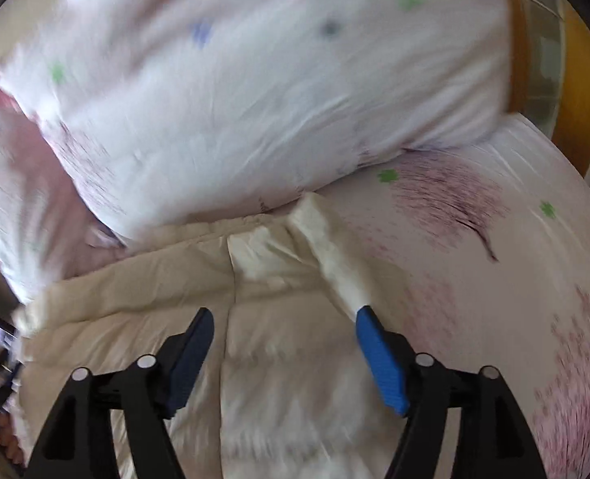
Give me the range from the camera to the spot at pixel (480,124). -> ~190 mm
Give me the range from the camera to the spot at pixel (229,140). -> ~164 mm
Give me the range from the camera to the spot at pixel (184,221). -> ~218 mm
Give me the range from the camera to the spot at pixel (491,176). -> ~189 mm
